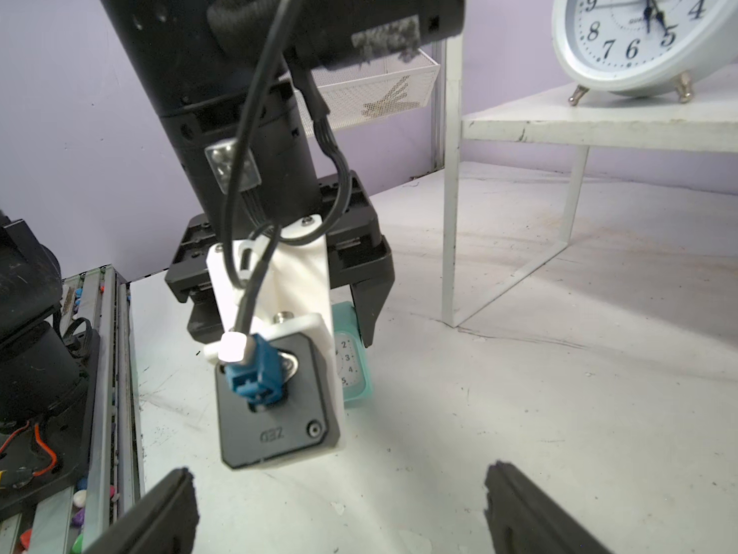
> distance from camera to the clock @ 631,46? Answer in a sentence.
From the viewpoint of this photo, the clock @ 631,46 is 0.170 m away.
> Give the up/down error between the gripper's forward axis and the clock @ 631,46, measured in the wrist camera view. Answer in a sentence.
The vertical component of the clock @ 631,46's offset from the gripper axis, in the wrist image, is 0.116 m up.
> gripper to the clock @ 631,46: go left or go right? Answer in a sentence.
With respect to the fingers, the clock @ 631,46 is located on the right.
